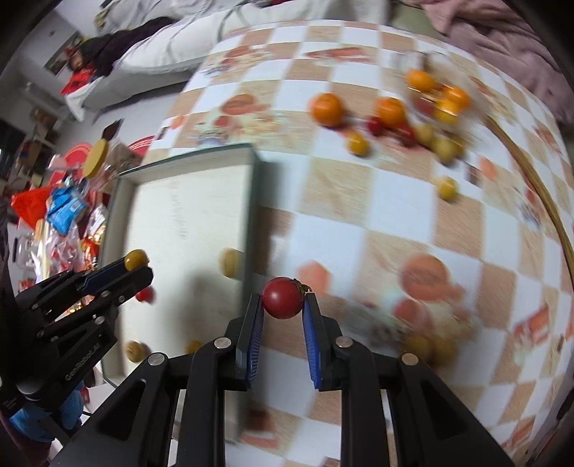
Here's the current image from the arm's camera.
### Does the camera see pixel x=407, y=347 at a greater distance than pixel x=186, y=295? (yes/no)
No.

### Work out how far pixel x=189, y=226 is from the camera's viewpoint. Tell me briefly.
22.7 centimetres from the camera.

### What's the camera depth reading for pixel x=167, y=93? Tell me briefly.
Roughly 118.3 centimetres from the viewpoint.

